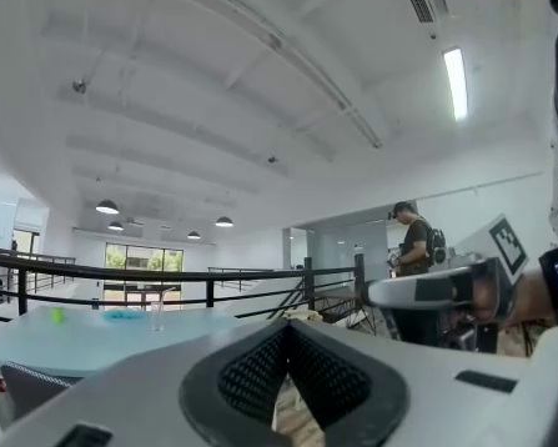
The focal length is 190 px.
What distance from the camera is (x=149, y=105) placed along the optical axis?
2.828 metres

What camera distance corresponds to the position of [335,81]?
2.199 metres

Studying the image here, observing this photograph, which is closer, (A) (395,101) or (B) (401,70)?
(B) (401,70)

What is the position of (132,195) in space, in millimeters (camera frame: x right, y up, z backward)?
(-5130, 1001, -5723)

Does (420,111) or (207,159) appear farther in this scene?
(207,159)

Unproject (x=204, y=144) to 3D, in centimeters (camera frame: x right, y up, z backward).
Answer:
(-169.0, 178.7, -394.9)

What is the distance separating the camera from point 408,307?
0.135 metres

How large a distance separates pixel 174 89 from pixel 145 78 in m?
0.508

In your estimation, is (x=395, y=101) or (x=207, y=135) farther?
(x=207, y=135)

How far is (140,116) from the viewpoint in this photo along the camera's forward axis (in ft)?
9.681

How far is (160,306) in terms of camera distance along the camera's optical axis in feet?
2.683

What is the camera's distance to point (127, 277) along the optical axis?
111.9cm

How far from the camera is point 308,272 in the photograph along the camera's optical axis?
7.989ft

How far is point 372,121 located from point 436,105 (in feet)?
3.945

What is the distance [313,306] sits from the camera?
2404 millimetres

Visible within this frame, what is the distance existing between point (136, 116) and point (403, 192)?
212.62 inches

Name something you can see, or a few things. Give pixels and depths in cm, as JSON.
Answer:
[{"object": "cup", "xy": [157, 314], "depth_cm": 80.5}]

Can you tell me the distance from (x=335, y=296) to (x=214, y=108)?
12.211 ft
